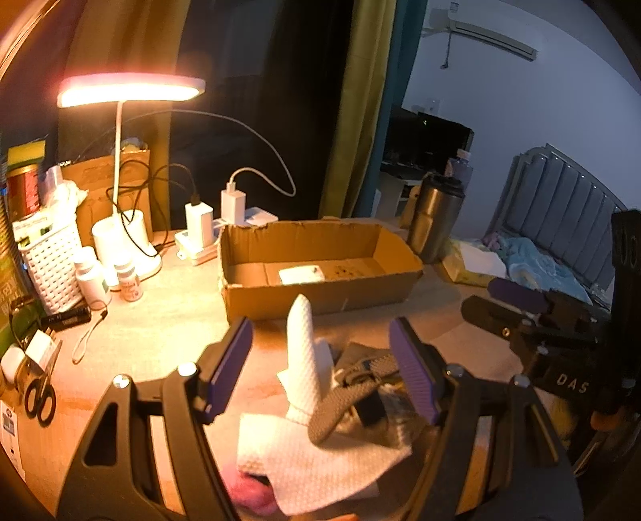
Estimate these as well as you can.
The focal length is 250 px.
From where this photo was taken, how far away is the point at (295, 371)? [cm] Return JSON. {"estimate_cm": 20.7}
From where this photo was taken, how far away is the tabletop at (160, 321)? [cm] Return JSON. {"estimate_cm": 24.7}
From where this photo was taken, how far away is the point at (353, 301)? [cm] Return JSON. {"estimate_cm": 30.9}
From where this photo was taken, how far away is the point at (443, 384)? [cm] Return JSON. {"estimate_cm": 6.8}
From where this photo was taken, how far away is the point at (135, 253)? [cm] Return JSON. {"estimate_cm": 29.5}
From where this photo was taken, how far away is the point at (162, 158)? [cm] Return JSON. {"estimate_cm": 38.3}
